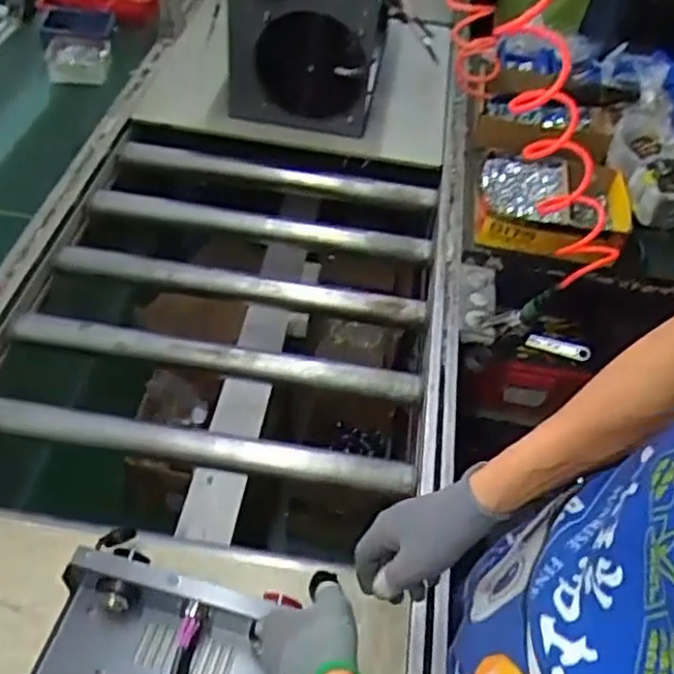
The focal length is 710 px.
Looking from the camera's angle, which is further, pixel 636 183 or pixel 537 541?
pixel 636 183

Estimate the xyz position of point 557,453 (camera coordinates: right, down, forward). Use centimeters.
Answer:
(16.9, 8.9, 54.2)

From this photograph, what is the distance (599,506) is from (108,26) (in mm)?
1342

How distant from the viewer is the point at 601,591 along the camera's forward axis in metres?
0.38

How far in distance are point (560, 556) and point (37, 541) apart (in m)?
0.57

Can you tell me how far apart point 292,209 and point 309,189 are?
0.223 ft

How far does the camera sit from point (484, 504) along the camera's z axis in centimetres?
56.6

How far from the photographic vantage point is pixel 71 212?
1.17 metres

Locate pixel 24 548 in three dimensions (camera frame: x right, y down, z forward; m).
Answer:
(-0.333, 0.225, 0.752)

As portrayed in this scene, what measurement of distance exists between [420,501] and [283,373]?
41.7cm

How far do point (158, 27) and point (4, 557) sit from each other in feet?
3.65

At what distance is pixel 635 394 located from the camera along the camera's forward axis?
505 mm

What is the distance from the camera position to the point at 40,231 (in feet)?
3.61

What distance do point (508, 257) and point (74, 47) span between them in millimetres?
916

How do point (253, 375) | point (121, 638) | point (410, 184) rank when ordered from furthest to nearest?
point (410, 184) > point (253, 375) > point (121, 638)

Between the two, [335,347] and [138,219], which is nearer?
[138,219]

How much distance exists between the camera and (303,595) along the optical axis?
2.310 feet

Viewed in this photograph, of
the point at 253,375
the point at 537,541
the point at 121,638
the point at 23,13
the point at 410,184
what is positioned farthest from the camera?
the point at 23,13

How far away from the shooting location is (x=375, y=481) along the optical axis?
89.1 centimetres

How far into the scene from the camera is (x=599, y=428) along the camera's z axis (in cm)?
52.3

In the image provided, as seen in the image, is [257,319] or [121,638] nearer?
[121,638]

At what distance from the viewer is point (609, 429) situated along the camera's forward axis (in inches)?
20.46

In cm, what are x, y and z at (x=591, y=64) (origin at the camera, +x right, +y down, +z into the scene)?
(52.1, -55.7, 144.4)
